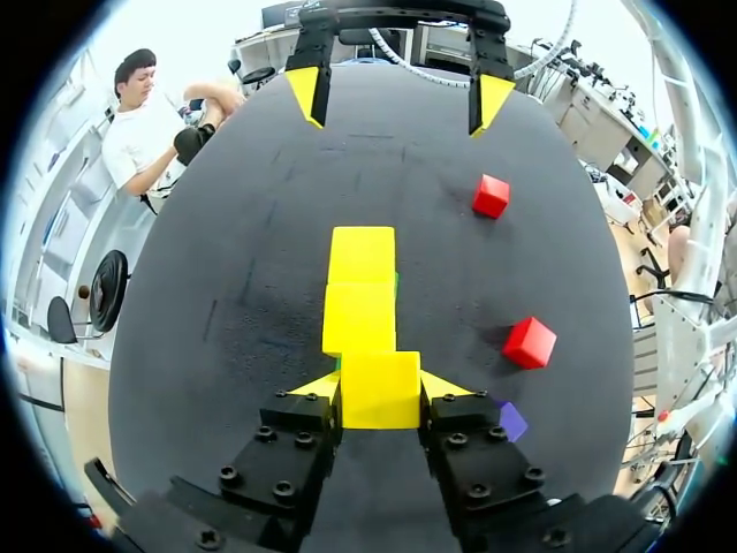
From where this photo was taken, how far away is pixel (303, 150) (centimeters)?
26.8 cm
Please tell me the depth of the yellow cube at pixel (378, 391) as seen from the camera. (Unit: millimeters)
87 mm
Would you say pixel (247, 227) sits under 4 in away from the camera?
No
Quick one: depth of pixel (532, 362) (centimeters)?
15.6 cm
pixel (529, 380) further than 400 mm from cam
No
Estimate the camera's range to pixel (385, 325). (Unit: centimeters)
10.0 cm
